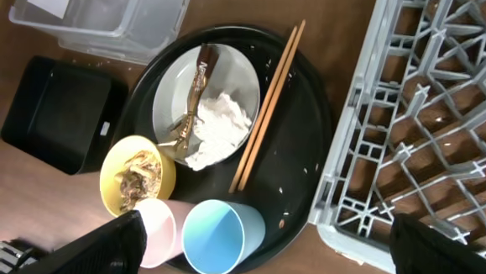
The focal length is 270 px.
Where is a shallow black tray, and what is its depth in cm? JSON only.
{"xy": [58, 115], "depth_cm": 55.6}
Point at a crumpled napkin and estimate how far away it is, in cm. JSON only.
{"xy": [218, 127], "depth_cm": 36.6}
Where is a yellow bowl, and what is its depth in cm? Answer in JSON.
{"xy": [114, 165], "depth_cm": 43.5}
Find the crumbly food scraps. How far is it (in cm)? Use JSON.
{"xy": [138, 181], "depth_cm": 41.4}
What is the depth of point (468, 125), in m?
0.28
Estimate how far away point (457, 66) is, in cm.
30.3
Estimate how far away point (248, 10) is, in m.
0.44
